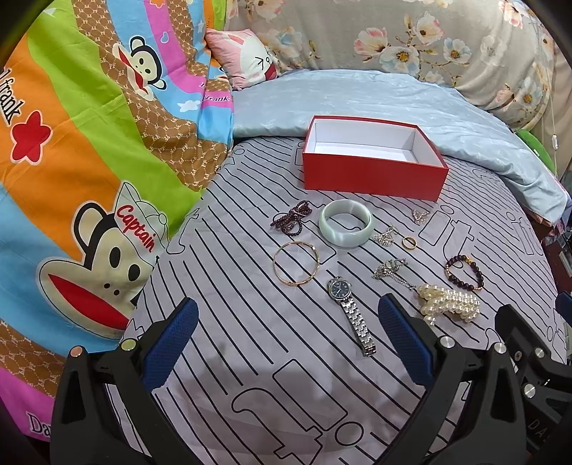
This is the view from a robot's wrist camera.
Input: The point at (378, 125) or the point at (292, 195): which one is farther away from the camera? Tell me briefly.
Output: The point at (378, 125) is farther.
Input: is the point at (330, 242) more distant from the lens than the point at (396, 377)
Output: yes
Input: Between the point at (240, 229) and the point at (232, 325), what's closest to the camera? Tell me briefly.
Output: The point at (232, 325).
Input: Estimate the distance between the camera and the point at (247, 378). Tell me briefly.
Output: It's roughly 17.4 cm from the lens.
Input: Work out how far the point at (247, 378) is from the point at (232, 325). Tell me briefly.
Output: Close to 5.9 cm.
